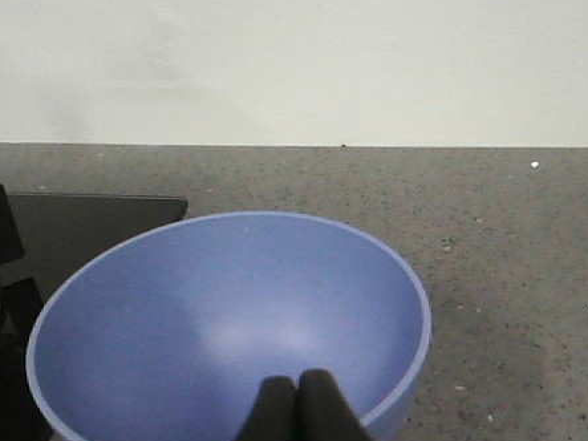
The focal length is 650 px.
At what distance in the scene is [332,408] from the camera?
96 mm

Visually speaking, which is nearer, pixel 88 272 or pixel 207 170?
pixel 88 272

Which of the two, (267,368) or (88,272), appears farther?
(267,368)

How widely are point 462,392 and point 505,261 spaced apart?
0.381 ft

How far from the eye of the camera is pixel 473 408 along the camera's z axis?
0.291 meters

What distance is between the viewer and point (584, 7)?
18.68 inches

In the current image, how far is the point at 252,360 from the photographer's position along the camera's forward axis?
0.999ft

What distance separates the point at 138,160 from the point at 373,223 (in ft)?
0.706

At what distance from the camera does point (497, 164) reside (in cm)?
49.6

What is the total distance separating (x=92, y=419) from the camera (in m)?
0.241

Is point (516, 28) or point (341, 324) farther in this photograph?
point (516, 28)

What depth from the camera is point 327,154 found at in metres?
0.528

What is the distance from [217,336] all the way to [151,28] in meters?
0.316

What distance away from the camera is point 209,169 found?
20.40 inches

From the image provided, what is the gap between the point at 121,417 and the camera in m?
0.254

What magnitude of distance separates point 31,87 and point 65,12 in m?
0.077

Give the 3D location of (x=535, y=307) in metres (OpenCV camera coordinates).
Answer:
(0.131, 0.047, 0.350)

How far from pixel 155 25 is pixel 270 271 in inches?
11.84

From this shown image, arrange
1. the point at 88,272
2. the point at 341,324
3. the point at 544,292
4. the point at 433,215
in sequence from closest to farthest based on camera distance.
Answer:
the point at 88,272, the point at 341,324, the point at 544,292, the point at 433,215

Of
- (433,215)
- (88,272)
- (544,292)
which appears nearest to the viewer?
(88,272)

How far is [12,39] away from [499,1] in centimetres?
38.8

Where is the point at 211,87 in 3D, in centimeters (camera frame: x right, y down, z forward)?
(-6.9, -11.1, 54.8)

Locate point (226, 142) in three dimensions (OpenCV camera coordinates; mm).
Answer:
(-59, -68, 573)
